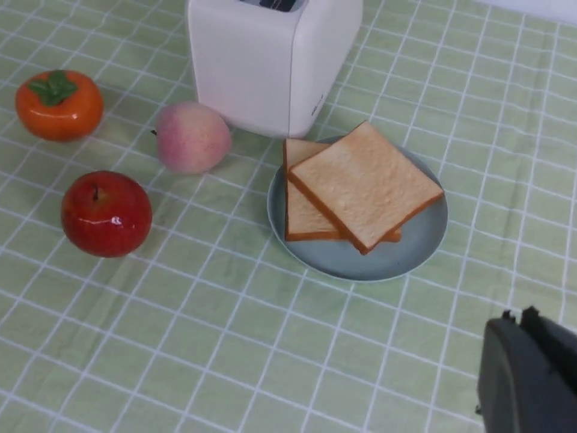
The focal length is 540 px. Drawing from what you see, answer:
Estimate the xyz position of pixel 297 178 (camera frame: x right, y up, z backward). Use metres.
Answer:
(0.009, 0.037, -0.542)

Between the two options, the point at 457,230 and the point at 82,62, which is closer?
the point at 457,230

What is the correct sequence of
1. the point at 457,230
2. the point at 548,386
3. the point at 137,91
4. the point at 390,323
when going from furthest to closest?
the point at 137,91
the point at 457,230
the point at 390,323
the point at 548,386

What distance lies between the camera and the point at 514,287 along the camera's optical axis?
0.524 metres

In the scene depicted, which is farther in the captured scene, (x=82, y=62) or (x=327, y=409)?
(x=82, y=62)

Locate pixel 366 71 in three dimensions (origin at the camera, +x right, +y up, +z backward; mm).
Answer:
(101, 186, -702)

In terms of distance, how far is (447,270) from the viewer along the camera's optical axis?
0.535 m

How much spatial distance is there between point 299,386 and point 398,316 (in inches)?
4.52

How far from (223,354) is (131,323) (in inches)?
3.61

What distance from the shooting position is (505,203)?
1.910 feet

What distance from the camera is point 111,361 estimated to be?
19.11 inches

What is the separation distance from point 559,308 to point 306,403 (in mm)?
257

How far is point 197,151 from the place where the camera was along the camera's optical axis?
1.833 ft

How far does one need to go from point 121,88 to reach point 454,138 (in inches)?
16.07

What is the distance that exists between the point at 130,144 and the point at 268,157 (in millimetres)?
159

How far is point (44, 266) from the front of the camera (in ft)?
1.775

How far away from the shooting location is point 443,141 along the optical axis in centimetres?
63.4

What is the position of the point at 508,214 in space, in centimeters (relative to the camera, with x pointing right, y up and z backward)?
(23.4, 0.2, -57.4)

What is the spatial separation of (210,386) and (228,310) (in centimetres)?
7.2

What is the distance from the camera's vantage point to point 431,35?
741mm

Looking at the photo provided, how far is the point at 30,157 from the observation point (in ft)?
2.036

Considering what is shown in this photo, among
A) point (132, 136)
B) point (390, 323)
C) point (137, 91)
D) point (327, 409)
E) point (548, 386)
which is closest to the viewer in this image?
point (548, 386)
